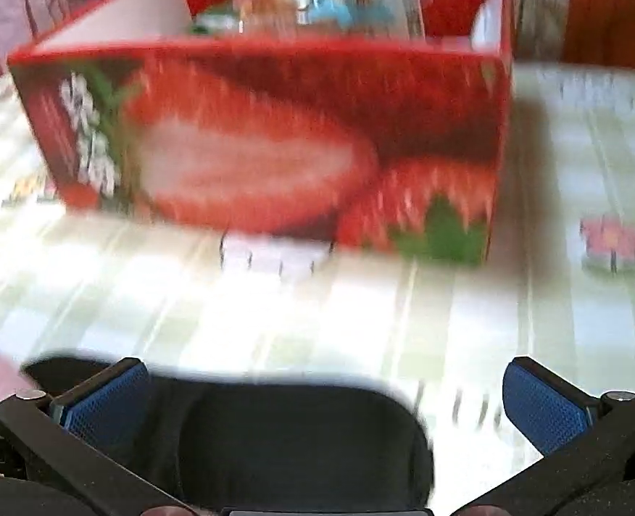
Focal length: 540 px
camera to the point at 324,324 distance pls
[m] ~0.303 metres
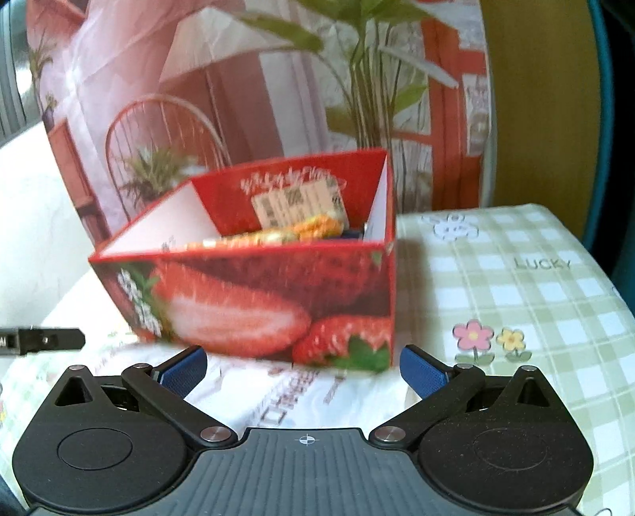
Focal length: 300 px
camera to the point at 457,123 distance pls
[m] ~0.435 metres
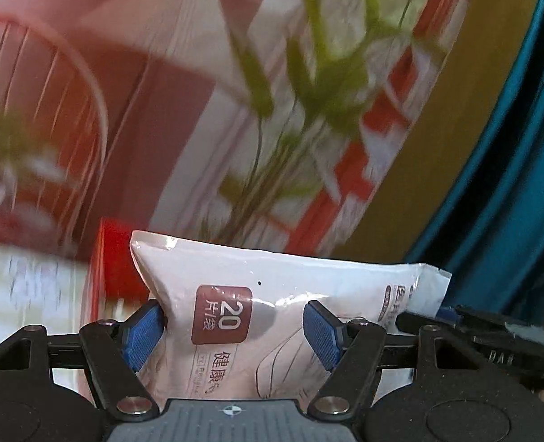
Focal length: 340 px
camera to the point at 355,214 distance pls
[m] ~0.688 metres
